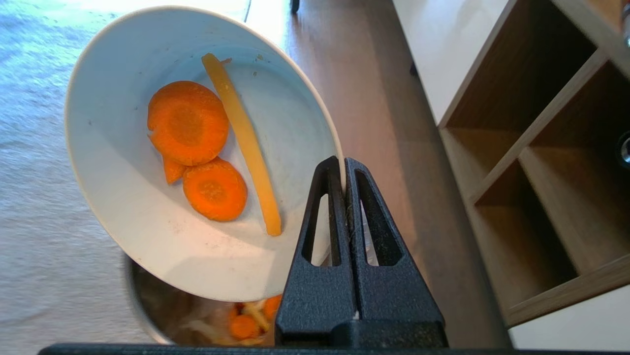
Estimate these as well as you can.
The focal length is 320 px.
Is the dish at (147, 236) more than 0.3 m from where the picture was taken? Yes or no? No
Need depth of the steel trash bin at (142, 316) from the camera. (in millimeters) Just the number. 234
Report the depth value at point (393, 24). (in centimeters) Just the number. 114.4
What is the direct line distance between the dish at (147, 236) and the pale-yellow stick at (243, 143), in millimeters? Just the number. 69
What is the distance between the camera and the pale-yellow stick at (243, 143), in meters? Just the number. 0.164
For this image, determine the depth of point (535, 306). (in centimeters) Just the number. 38.2
